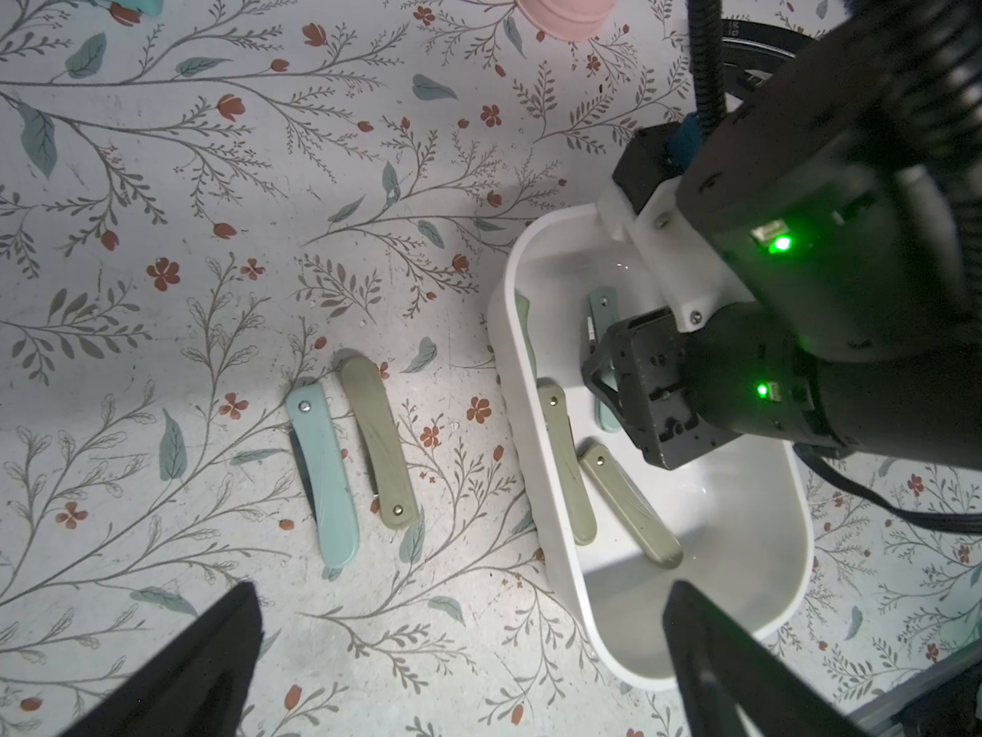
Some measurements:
Operator: In the approach direction, what's the distance between the fingertips and the white storage box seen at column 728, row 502 (inches)? Number only.
Robot: 6.3
Operator: Would you say the white storage box is left or right of the gripper?
Robot: right
